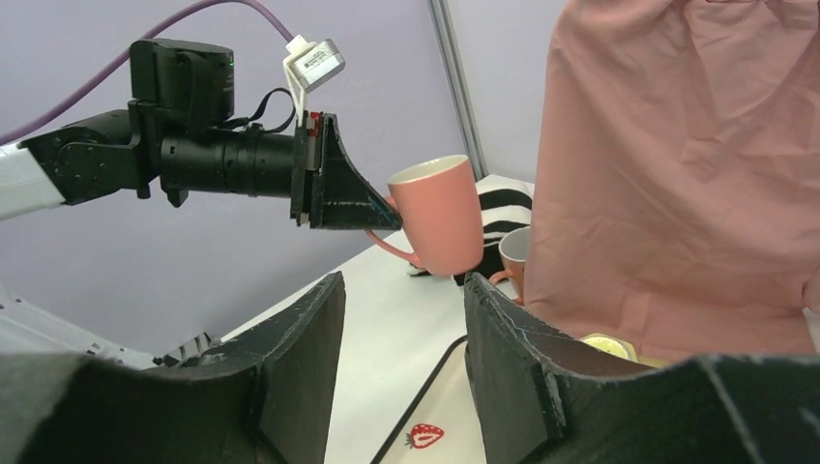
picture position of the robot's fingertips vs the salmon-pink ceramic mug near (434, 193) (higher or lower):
Lower.
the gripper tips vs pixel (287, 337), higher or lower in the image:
Higher.
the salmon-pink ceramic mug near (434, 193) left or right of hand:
Right.
